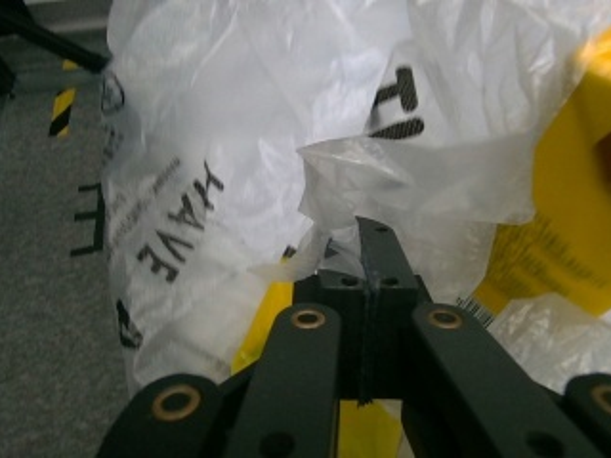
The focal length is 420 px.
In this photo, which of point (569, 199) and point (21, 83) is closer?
point (569, 199)

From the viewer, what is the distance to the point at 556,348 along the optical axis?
0.095 metres

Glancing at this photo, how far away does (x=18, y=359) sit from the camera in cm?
79.5

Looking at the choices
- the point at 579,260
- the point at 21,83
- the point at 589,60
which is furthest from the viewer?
the point at 21,83

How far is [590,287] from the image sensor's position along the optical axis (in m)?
0.101

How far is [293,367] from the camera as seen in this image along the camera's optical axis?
0.061 meters

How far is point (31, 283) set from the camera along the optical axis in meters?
0.880

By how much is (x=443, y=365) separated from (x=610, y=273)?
0.063 m

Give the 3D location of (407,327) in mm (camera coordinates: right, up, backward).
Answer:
(18, -18, -74)

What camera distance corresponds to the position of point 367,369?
3.16 inches

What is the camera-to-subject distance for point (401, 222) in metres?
0.103

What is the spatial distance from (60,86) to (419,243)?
4.553 feet

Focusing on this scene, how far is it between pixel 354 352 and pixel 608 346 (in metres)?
0.064

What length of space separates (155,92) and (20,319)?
0.878 metres

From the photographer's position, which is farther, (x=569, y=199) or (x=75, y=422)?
(x=75, y=422)

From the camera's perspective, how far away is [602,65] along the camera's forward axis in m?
0.075

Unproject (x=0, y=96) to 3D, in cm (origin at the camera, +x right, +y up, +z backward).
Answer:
(-86.8, 37.9, -118.1)

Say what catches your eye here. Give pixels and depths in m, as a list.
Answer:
- yellow carton (602, 201): 0.086 m
- bag (354, 186): 0.106 m
